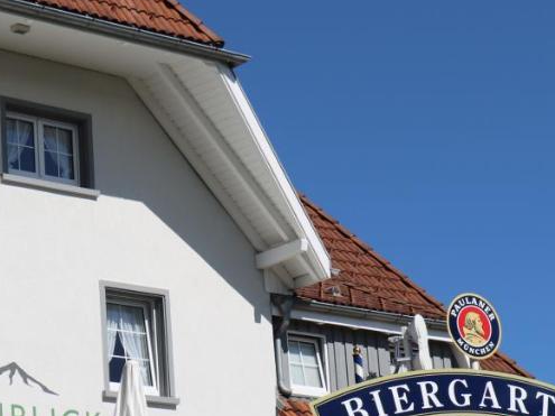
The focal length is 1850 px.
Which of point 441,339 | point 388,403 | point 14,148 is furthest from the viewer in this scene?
point 441,339

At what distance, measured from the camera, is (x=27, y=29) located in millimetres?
21954

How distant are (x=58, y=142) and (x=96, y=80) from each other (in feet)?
3.18

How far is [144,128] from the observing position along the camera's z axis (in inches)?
938

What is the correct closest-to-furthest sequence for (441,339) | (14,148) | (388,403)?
(388,403) → (14,148) → (441,339)

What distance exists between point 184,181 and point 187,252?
959 mm

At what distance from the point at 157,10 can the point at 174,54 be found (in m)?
0.83

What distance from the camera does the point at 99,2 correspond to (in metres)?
22.7

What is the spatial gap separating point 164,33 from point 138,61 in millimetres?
739

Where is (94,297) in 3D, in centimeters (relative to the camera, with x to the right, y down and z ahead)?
(-225, 110, 2264)

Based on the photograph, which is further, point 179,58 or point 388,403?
point 179,58

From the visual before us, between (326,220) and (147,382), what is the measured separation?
18.8 feet

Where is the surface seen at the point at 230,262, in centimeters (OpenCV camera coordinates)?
(-62, 72, 2436)

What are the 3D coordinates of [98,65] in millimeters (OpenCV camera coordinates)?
(-2255, -1788, 23268)

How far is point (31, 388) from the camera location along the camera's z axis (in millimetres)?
21601

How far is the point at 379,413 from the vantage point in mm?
16009

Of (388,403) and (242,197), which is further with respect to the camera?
(242,197)

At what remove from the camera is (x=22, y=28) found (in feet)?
71.9

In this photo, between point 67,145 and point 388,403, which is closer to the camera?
point 388,403

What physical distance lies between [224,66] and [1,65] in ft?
9.01

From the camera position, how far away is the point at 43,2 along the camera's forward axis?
851 inches

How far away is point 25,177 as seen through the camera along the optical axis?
879 inches

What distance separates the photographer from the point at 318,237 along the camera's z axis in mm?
24112
